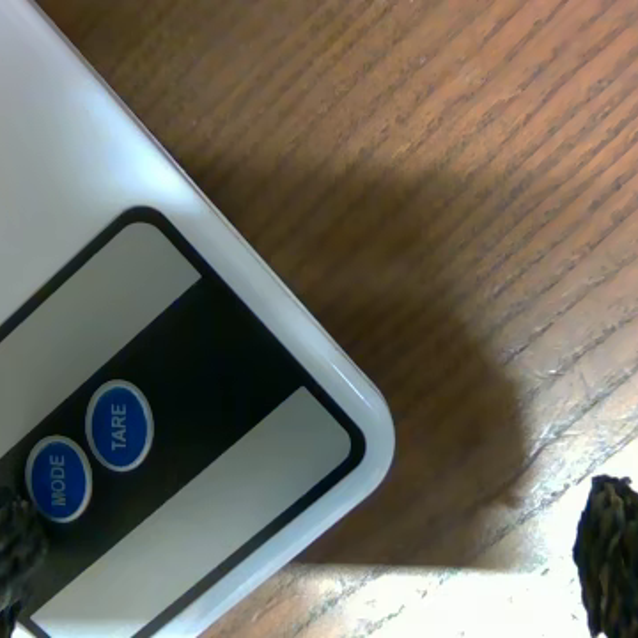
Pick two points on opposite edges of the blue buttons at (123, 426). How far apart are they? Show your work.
Actual size ≈ 1.1 cm
Endpoints: (85, 426), (153, 426)
Apparent size = 153 - 85 = 68 px
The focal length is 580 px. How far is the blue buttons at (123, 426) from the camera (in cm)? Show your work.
Depth = focal length · actual size / apparent size = 580 · 1.1 / 68 = 9.4 cm
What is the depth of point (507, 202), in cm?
10.7
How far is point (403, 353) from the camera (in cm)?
11.0
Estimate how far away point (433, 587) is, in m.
0.11
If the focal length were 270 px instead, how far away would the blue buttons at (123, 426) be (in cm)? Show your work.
Depth = focal length · actual size / apparent size = 270 · 1.1 / 68 = 4.4 cm
